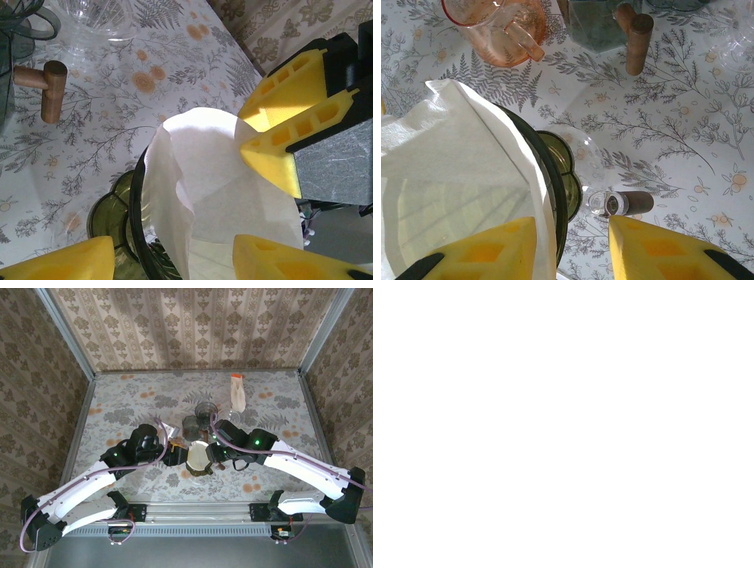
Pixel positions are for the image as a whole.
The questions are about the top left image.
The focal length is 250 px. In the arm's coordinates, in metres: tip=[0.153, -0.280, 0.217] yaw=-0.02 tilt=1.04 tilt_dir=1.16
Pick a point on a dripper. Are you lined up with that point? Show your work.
Dripper: at (145, 257)
Going straight down, the gripper lands at: (152, 251)
Gap right in the picture ≈ -0.003 m
Gap up in the picture ≈ -0.003 m
Picture right, in the arm's axes = (cos(yaw), sin(yaw)) = (cos(-0.02), sin(-0.02)) = (1.000, -0.020)
Picture up, in the arm's axes = (-sin(yaw), cos(yaw)) = (0.020, 1.000)
Move = gap right × picture right + gap up × picture up = -0.003 × (1.000, -0.020) + (-0.003) × (0.020, 1.000) = (-0.003, -0.003) m
New position = tip + move = (0.153, -0.280) + (-0.003, -0.003) = (0.150, -0.283) m
Length of the move = √((-0.003)² + (-0.003)²) = 0.004 m
Lined up (within 0.02 m)? 0.004 < 0.02, so yes
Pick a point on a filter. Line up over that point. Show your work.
Filter: at (218, 193)
Going straight down, the gripper lands at: (152, 251)
Gap right in the picture ≈ 0.051 m
Gap up in the picture ≈ 0.037 m
Picture right, in the arm's axes = (cos(yaw), sin(yaw)) = (cos(-0.02), sin(-0.02)) = (1.000, -0.020)
Picture up, in the arm's axes = (-sin(yaw), cos(yaw)) = (0.020, 1.000)
Move = gap right × picture right + gap up × picture up = 0.051 × (1.000, -0.020) + 0.037 × (0.020, 1.000) = (0.052, 0.036) m
New position = tip + move = (0.153, -0.280) + (0.052, 0.036) = (0.205, -0.244) m
Length of the move = √(0.052² + 0.036²) = 0.063 m
Lined up to begin with (within 0.02 m)? 0.063 ≥ 0.02, so no
